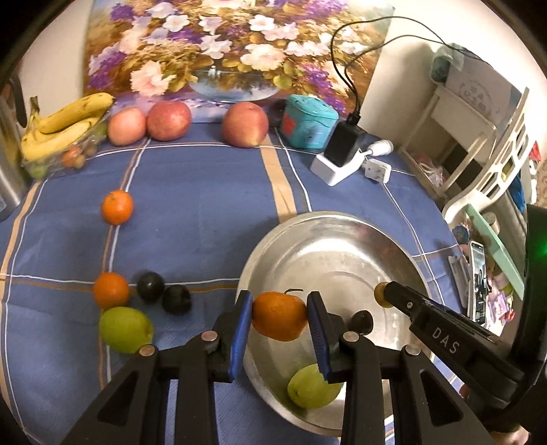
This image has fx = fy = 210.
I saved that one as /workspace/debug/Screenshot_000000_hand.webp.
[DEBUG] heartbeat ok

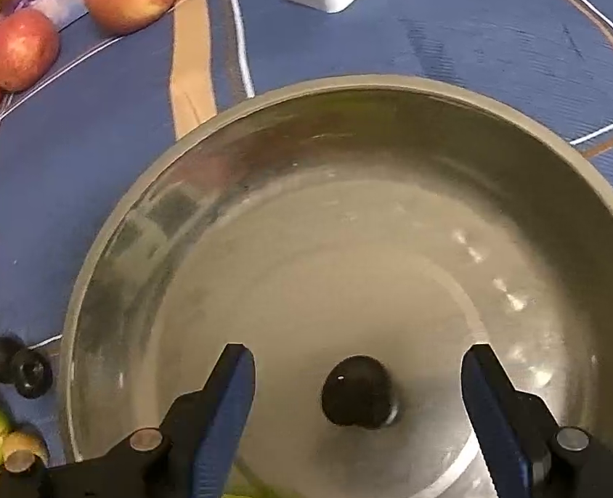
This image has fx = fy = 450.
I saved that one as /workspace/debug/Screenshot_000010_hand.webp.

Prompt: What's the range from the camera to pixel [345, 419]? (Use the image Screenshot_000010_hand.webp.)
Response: 0.142 meters.

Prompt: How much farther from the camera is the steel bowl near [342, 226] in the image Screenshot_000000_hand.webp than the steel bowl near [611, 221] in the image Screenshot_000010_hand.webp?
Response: 0.115 meters.

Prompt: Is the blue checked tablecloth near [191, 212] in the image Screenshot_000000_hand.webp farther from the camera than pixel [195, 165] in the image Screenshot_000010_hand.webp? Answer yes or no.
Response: Yes.

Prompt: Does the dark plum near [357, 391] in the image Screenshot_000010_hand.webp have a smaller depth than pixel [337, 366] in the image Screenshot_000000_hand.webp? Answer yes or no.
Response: No.

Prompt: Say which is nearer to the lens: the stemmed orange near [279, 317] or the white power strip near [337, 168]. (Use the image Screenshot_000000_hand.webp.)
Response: The stemmed orange.

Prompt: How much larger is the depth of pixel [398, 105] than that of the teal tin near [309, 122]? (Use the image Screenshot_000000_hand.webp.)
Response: 0.134 meters.

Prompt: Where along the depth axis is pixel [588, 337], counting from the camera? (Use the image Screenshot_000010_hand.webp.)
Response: 0.133 meters.

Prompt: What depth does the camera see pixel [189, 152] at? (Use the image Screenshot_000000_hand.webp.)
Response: 0.273 meters.

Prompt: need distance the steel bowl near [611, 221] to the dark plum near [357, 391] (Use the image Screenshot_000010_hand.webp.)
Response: 0.103 meters.

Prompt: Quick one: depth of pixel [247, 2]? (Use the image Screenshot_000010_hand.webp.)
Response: 0.262 meters.

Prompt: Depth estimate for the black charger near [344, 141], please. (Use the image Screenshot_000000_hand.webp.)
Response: 0.266 meters.

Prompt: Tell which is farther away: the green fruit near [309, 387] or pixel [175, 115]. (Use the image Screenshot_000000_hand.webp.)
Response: Pixel [175, 115].

